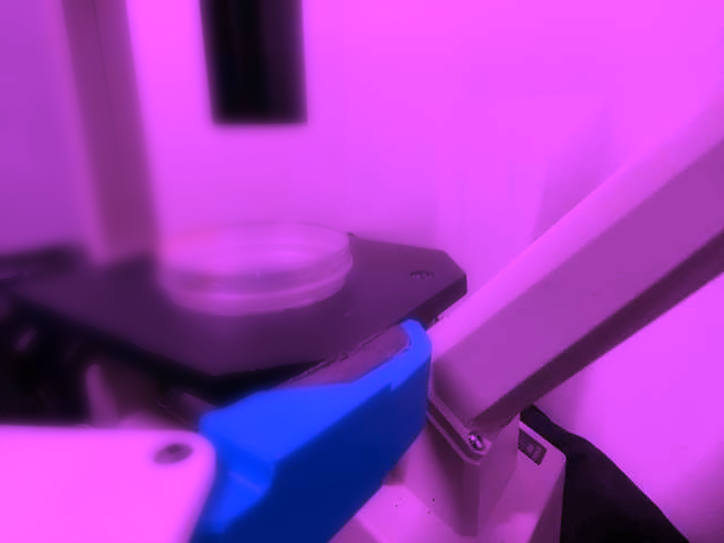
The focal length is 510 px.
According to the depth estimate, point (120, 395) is 273 mm from the camera.
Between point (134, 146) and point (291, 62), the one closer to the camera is point (291, 62).
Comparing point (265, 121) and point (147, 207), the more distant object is point (147, 207).
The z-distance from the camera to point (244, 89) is 214 mm.
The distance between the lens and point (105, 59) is 301 mm.
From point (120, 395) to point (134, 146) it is 153 mm.
